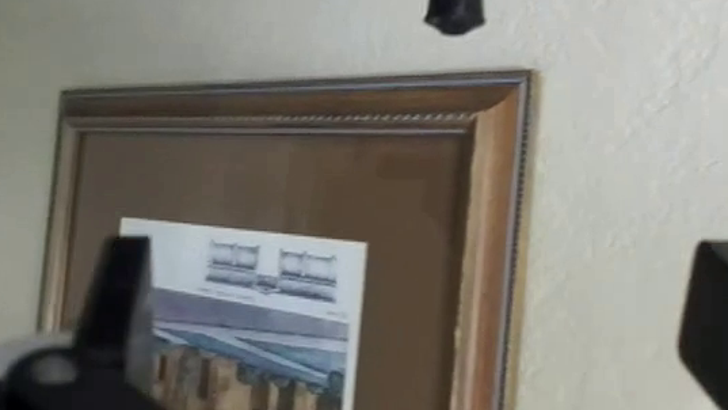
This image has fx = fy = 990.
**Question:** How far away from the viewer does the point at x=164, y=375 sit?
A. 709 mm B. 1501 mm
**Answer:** A

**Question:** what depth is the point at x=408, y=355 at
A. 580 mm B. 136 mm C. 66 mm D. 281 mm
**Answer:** A

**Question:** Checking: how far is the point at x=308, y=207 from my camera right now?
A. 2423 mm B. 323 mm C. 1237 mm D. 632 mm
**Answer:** D

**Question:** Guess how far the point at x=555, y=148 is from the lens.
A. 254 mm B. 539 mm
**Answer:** B

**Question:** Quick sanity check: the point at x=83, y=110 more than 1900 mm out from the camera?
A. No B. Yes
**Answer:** A

